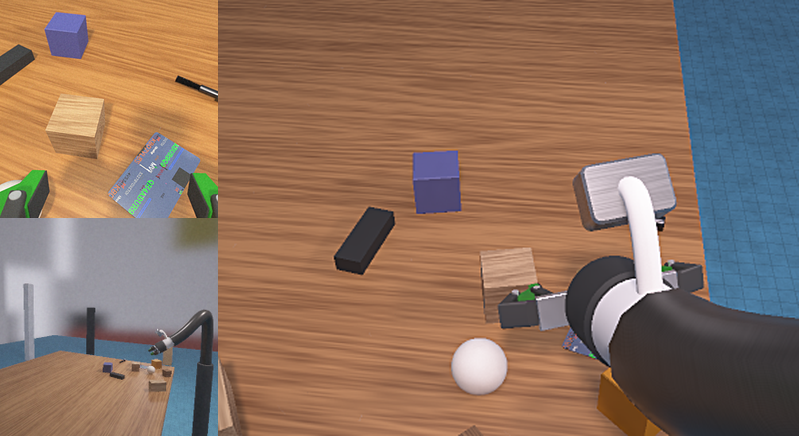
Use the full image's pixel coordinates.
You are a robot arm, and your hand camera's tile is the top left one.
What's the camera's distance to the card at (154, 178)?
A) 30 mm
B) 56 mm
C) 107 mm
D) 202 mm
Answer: D
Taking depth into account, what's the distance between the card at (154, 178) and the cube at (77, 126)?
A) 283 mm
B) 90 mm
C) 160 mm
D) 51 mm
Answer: B
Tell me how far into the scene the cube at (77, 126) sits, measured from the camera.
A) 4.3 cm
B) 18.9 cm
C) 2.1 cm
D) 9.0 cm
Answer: B
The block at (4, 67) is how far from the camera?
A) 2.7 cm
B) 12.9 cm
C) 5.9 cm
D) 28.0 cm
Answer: D
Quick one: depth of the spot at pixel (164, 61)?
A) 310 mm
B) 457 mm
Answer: A
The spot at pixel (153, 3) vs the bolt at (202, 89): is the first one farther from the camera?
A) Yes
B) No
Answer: A
